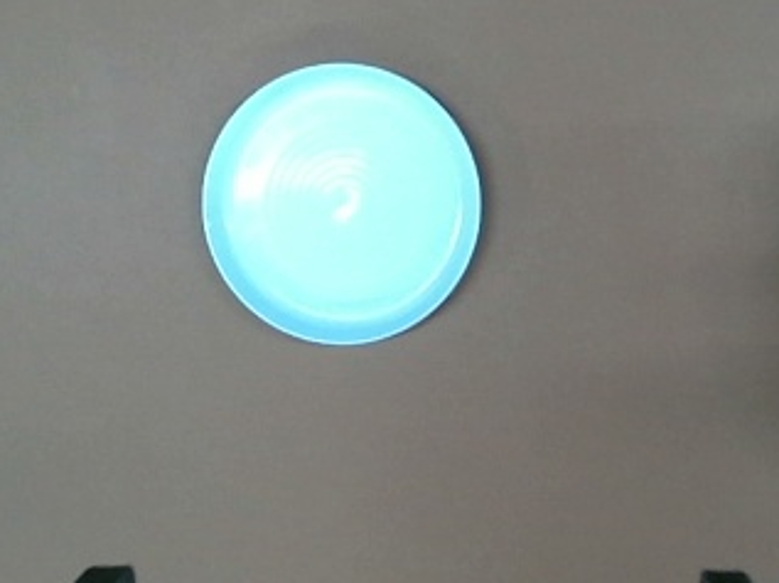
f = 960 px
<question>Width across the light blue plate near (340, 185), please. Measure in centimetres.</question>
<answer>18.5 centimetres.</answer>
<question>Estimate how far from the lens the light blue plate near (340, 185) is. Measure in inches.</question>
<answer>25.2 inches.</answer>
